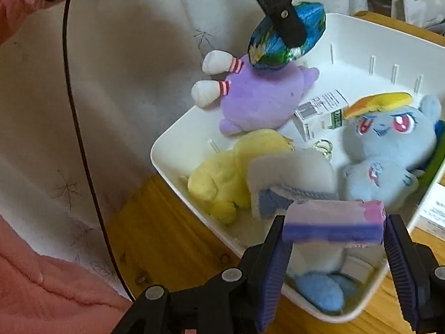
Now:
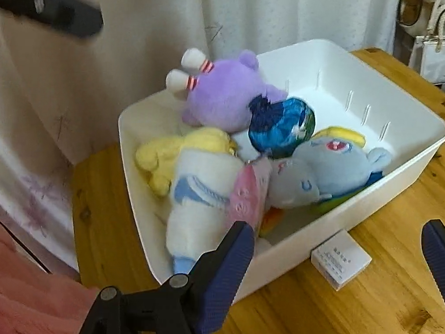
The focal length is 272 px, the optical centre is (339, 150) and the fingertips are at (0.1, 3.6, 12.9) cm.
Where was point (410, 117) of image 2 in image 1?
[443, 65]
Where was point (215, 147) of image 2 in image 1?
[276, 146]
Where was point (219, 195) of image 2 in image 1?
[319, 193]
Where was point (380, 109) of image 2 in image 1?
[407, 65]
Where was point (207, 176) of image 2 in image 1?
[295, 178]
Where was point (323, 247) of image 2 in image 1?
[426, 205]
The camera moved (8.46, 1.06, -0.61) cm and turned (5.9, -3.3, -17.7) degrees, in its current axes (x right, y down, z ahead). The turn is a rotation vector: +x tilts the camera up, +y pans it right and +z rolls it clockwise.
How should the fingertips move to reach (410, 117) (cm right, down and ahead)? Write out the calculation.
Same point in image 1: (443, 65)
Lens distortion: too large to triangulate
Estimated depth ≈ 31.6 cm
Right of the camera ≈ 8.5 cm
Down from the camera ≈ -3.9 cm
Offset = (right, down, depth) - fingertips = (8.5, -3.9, 31.6) - (0.1, 3.6, 12.9) = (8.4, -7.5, 18.7) cm
Is that point where the fingertips would close? no
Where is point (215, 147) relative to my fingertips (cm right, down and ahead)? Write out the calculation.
Same point in image 1: (276, 146)
Lens distortion: too large to triangulate
Estimated depth ≈ 26.4 cm
Right of the camera ≈ -13.0 cm
Down from the camera ≈ -0.3 cm
Offset = (right, down, depth) - fingertips = (-13.0, -0.3, 26.4) - (0.1, 3.6, 12.9) = (-13.1, -3.9, 13.5) cm
Is that point where the fingertips would close? no
